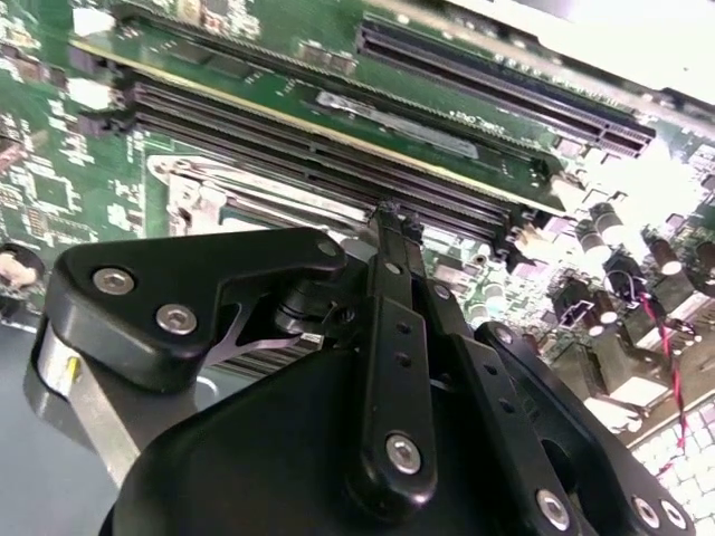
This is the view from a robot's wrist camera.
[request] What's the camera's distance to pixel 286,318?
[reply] 11 cm
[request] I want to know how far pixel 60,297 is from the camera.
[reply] 7 cm
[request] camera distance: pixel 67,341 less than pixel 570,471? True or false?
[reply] true
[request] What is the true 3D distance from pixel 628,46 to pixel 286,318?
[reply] 8 cm
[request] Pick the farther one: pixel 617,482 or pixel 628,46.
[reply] pixel 617,482
